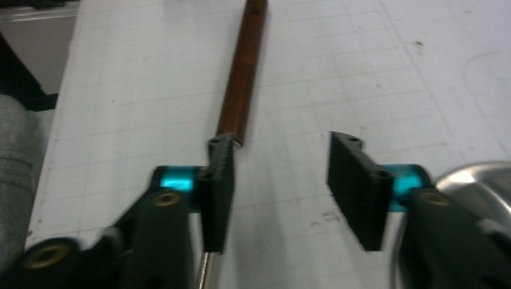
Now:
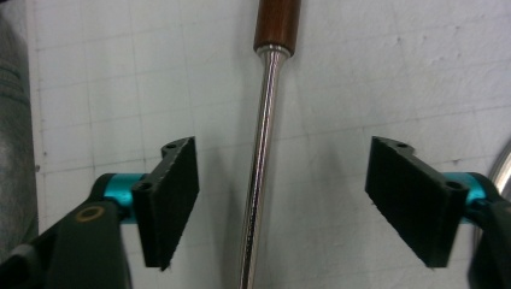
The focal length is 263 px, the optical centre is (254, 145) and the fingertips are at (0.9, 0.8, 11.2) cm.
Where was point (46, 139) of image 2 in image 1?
[44, 209]
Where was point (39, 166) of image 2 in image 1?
[31, 231]
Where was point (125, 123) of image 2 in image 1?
[112, 196]
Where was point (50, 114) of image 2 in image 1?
[52, 189]
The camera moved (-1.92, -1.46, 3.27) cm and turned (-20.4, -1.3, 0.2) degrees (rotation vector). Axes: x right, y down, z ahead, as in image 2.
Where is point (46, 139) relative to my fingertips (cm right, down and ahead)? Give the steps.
Match in image 1: (44, 209)
Lens distortion: small, but the parallax is too slight for a reliable depth
Depth by eye ≈ 11.9 cm
Right of the camera = (x - centre x) * depth / focal length = (46 - 254) * 11.9 / 263 = -9.4 cm
Down from the camera = (y - centre y) * depth / focal length = (139 - 145) * 11.9 / 263 = -0.3 cm
From the fingertips = (right, down, depth) - fingertips = (-9.4, -0.3, 11.9) - (0.9, 0.8, 11.2) = (-10.3, -1.1, 0.7) cm
Would the fingertips close on that exact spot? no
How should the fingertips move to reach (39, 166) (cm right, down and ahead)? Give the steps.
Match in image 1: (31, 231)
Lens distortion: small
With the camera's turn undone = (31, 231) rotated by (20.4, 1.3, -0.2) degrees = (52, 135)
Shift in y = 135 - 166 = -31 px
Pixels from centre = 135 - 145 = -10 px
Depth = (focal length * move down - pixels from centre * move ahead) / shift = (263 * (-1.46) - (-10) * 3.27) / (-31) = (-383.98 - (-32.7)) / (-31) = -351.28 / (-31) = 11.3 cm
Right of the camera ≈ -9.4 cm
Down from the camera ≈ 0.9 cm
From the fingertips = (right, down, depth) - fingertips = (-9.4, 0.9, 11.3) - (0.9, 0.8, 11.2) = (-10.3, 0.1, 0.1) cm
Would the fingertips close on that exact spot? no
